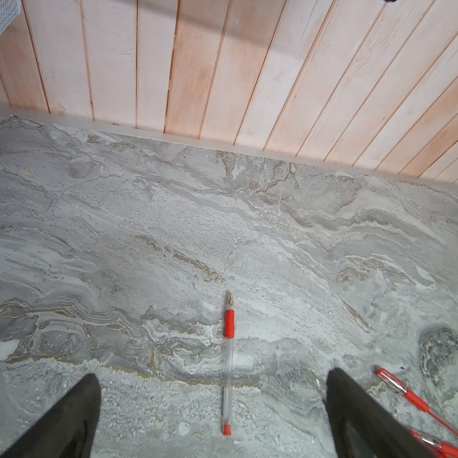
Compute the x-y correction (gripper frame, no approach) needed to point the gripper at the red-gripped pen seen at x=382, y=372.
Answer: right: 20.4 centimetres, down: 19.1 centimetres
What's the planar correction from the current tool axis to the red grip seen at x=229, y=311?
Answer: right: 1.8 centimetres, down: 12.3 centimetres
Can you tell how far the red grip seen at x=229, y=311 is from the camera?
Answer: 30.2 centimetres
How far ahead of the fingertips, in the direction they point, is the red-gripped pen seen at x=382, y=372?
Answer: 14.5 centimetres
